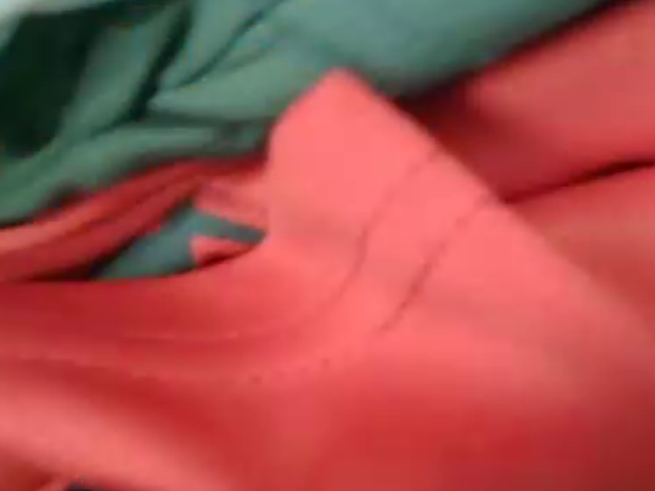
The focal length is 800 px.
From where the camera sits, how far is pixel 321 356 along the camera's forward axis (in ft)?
0.322

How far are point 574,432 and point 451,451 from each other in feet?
0.044

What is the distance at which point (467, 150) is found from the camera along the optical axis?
10.8cm

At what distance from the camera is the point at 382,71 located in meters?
0.104

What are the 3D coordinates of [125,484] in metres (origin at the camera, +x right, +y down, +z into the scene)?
(-0.022, 0.026, 0.091)

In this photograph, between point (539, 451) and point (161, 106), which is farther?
point (161, 106)

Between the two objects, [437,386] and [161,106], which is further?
[161,106]

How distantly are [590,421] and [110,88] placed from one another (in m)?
0.080

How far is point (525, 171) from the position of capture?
10.9cm

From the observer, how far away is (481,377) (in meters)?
0.089

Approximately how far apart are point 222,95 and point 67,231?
32 mm

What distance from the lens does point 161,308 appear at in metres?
0.110

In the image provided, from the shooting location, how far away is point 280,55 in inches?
4.18

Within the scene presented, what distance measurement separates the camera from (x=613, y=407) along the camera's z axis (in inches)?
3.31

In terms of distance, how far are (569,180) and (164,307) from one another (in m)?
0.058

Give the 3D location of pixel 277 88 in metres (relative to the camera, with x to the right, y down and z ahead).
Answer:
(-0.007, -0.021, 0.107)

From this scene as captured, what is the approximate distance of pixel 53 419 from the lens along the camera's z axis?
0.096 m

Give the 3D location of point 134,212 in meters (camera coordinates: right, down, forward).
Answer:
(-0.028, -0.005, 0.121)

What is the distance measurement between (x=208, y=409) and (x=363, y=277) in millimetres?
24

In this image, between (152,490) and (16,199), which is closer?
(152,490)
